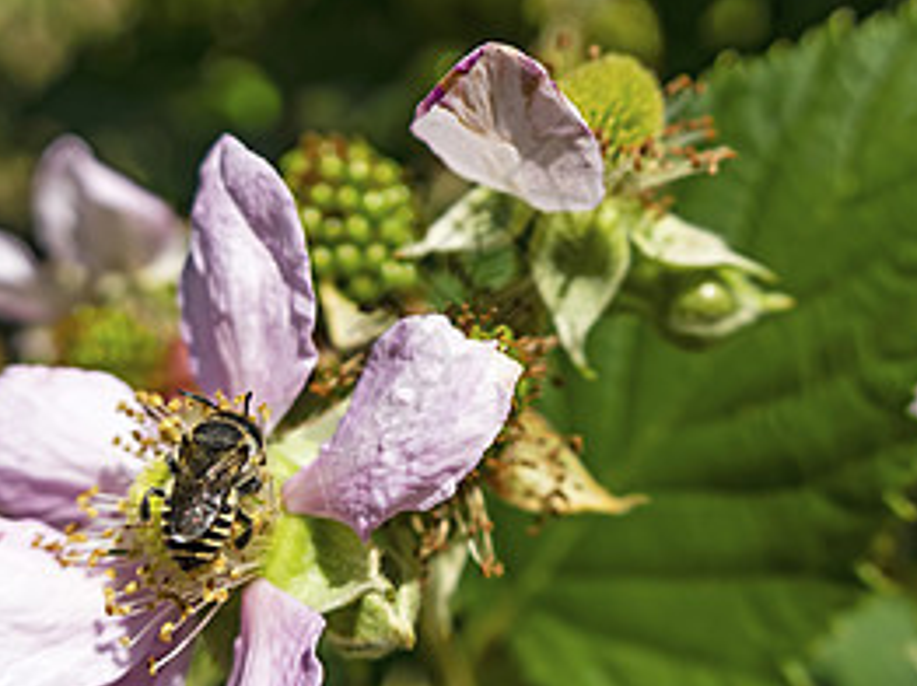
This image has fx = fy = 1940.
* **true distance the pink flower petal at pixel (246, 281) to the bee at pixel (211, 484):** 13 mm.
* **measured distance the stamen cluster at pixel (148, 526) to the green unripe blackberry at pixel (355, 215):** 24 mm.
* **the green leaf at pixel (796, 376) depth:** 139 mm.
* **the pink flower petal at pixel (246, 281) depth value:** 119 mm.
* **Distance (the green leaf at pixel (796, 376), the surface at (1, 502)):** 56 mm.
